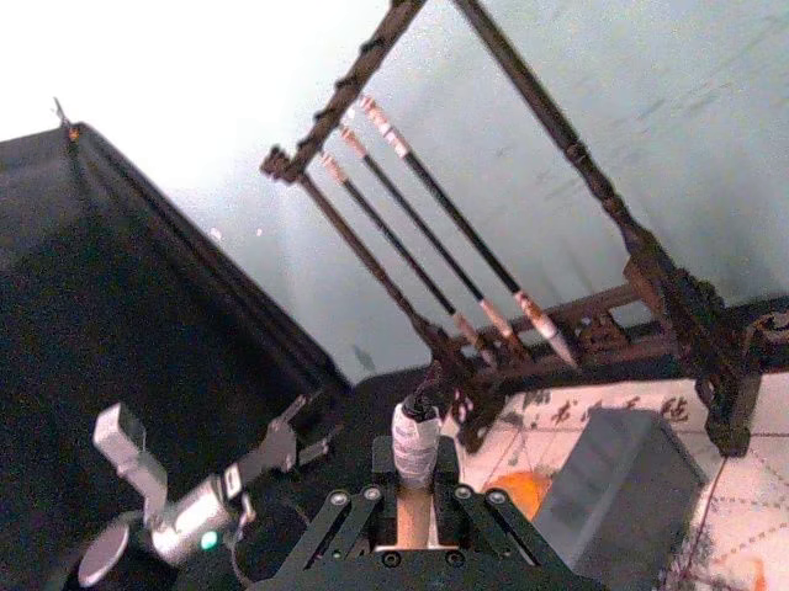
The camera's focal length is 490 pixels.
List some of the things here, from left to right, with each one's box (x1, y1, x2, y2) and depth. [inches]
1. black curtain: [0, 124, 346, 590], 38.8 in
2. dark wooden brush rack: [260, 0, 761, 457], 12.0 in
3. orange object: [484, 472, 551, 520], 14.5 in
4. gray box: [534, 409, 706, 591], 10.1 in

